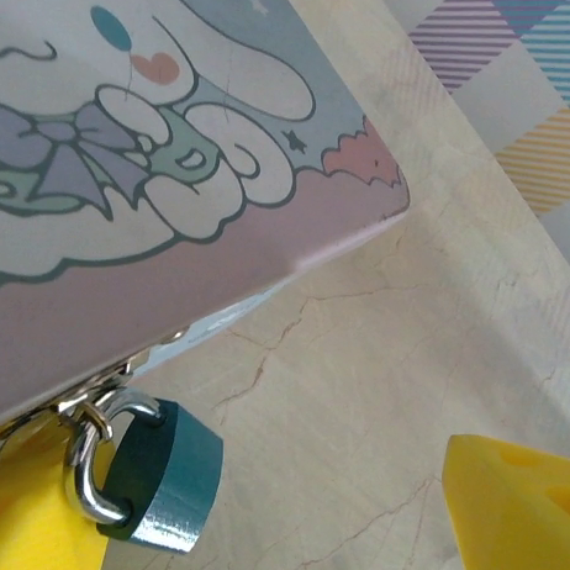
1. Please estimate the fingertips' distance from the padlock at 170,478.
0.022 metres.
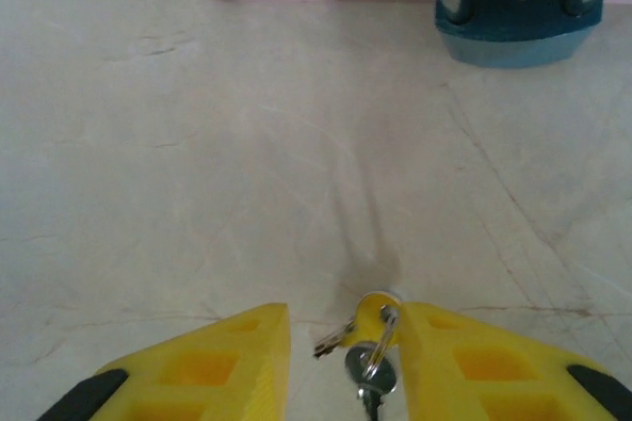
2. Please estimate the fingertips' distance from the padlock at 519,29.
0.069 metres.
